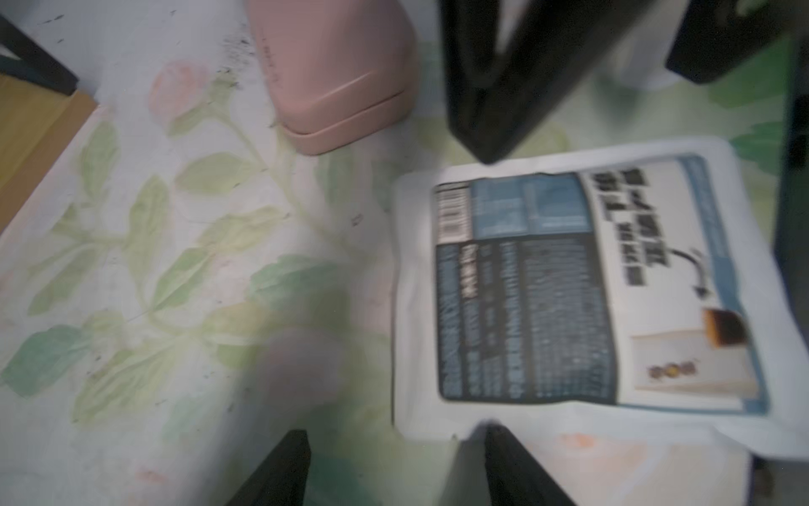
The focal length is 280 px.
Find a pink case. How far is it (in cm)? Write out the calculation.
Location: (335, 48)
Opposite edges: (265, 81), (415, 41)
Size in the image = sqrt((415 - 265)**2 + (81 - 41)**2) = 155 px
True size ~ 6.4 cm
Depth = focal length * true size / size in the image = 280 * 6.4 / 155 = 11.6 cm
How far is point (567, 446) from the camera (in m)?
0.09
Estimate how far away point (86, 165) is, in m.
0.17
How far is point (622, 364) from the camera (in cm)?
8.4
